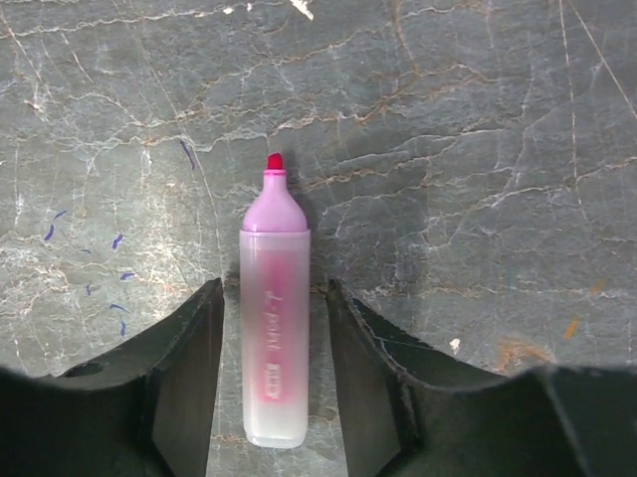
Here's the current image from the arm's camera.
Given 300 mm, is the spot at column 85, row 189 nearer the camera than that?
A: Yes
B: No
A
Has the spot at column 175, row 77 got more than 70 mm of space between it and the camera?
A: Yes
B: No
A
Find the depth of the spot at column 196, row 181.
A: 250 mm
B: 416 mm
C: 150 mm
C
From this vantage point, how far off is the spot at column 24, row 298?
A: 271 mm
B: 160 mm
B
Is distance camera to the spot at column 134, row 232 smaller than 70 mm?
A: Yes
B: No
B
